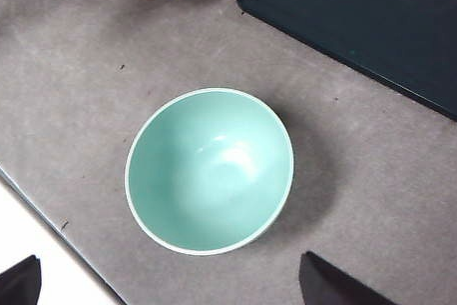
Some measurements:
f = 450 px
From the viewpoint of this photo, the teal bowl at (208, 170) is 36.2 centimetres away.
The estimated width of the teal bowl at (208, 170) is 11.7 centimetres.
